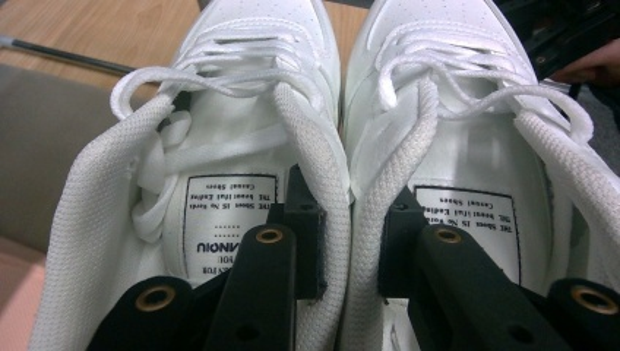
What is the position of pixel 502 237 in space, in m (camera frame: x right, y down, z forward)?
(0.079, 0.025, 0.130)

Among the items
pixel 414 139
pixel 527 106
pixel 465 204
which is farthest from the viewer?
pixel 465 204

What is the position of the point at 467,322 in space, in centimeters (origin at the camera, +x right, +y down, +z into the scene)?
(2.6, 2.4, 5.2)

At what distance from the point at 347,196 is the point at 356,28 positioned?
321 millimetres

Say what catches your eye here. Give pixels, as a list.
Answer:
- white sneakers (344, 146)

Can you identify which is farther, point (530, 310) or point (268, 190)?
point (268, 190)

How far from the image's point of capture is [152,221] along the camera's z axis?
135mm

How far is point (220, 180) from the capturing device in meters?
0.152

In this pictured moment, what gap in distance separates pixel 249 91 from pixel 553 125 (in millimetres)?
120

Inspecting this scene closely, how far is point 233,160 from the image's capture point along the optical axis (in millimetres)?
155

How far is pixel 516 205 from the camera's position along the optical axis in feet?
0.434

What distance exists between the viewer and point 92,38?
342 millimetres

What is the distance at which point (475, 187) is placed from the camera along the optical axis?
142 mm

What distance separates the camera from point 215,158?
154 mm

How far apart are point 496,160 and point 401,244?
87mm

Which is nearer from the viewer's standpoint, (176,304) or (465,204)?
(176,304)

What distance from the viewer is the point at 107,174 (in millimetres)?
95

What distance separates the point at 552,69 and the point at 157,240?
287 millimetres
